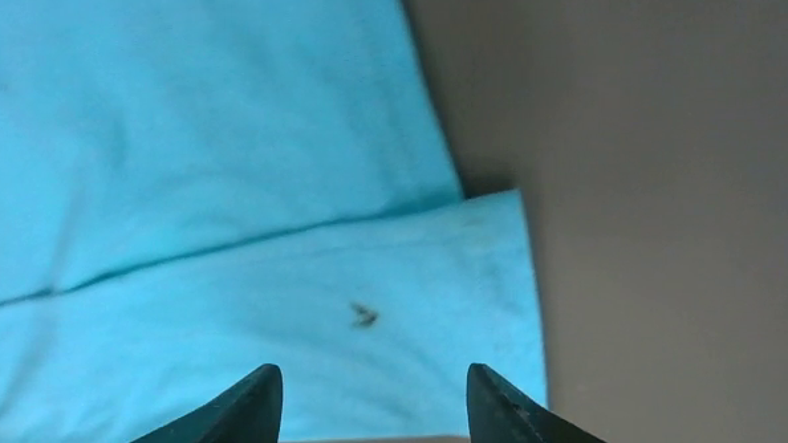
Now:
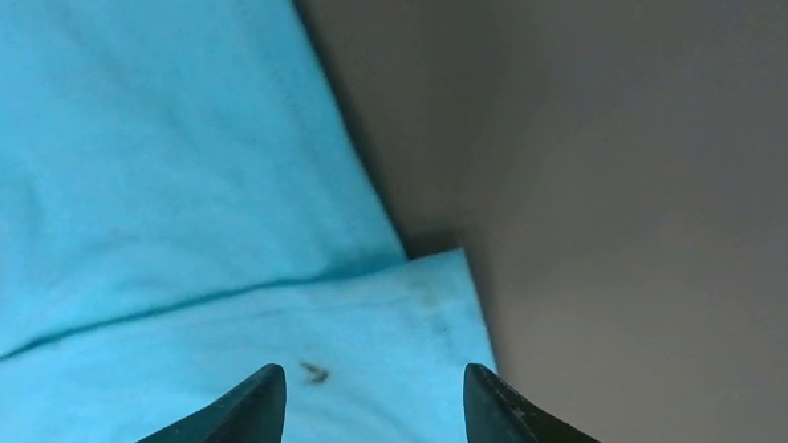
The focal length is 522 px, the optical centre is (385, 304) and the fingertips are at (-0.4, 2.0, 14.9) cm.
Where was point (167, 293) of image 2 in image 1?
[234, 229]
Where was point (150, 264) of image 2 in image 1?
[221, 200]
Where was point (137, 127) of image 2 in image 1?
[227, 63]
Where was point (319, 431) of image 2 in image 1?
[360, 377]
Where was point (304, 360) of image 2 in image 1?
[355, 301]
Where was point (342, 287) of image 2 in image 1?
[400, 225]
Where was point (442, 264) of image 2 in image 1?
[498, 203]
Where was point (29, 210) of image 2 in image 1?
[115, 142]
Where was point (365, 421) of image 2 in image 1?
[407, 367]
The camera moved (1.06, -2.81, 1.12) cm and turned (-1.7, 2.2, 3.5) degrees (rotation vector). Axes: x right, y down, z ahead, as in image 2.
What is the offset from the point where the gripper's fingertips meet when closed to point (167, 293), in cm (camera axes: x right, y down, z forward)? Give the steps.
Match in image 1: (234, 229)
Lens distortion: small
Corrected for the turn = (234, 229) rotated by (1.7, -2.2, -3.5) degrees = (206, 222)
Disparity in y = 222 − 293 = -71 px
Pixels from centre = 222 − 304 = -82 px
Depth = (focal length × move down − pixels from centre × move ahead) / disparity = (522 × (-2.81) − (-82) × 1.12) / (-71) = (-1466.82 − (-91.84)) / (-71) = -1374.98 / (-71) = 19.4 cm
Right of the camera = (x − centre x) × depth / focal length = (167 − 385) × 19.4 / 522 = -8.1 cm
Down from the camera = (y − centre y) × depth / focal length = (293 − 304) × 19.4 / 522 = -0.4 cm
From the fingertips = (right, down, depth) − fingertips = (-8.1, -0.4, 19.4) − (-0.4, 2.0, 14.9) = (-7.7, -2.4, 4.5) cm
Between the fingers? no
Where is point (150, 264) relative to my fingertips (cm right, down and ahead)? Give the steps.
Match in image 1: (221, 200)
Lens distortion: small
Corrected for the turn = (221, 200) rotated by (1.7, -2.2, -3.5) degrees = (191, 193)
Disparity in y = 193 − 264 = -71 px
Pixels from centre = 193 − 304 = -111 px
Depth = (focal length × move down − pixels from centre × move ahead) / disparity = (522 × (-2.81) − (-111) × 1.12) / (-71) = (-1466.82 − (-124.32)) / (-71) = -1342.5 / (-71) = 18.9 cm
Right of the camera = (x − centre x) × depth / focal length = (150 − 385) × 18.9 / 522 = -8.5 cm
Down from the camera = (y − centre y) × depth / focal length = (264 − 304) × 18.9 / 522 = -1.4 cm
From the fingertips = (right, down, depth) − fingertips = (-8.5, -1.4, 18.9) − (-0.4, 2.0, 14.9) = (-8.1, -3.4, 4.0) cm
Between the fingers? no
